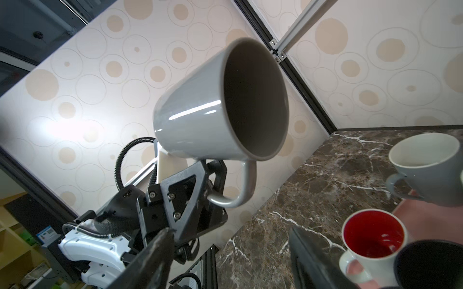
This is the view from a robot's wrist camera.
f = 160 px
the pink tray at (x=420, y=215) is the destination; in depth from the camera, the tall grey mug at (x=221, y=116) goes farther
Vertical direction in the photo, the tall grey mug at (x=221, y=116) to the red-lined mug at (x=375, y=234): down.
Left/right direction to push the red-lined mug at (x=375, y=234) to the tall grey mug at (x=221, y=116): left.
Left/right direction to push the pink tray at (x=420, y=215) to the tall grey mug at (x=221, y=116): left.
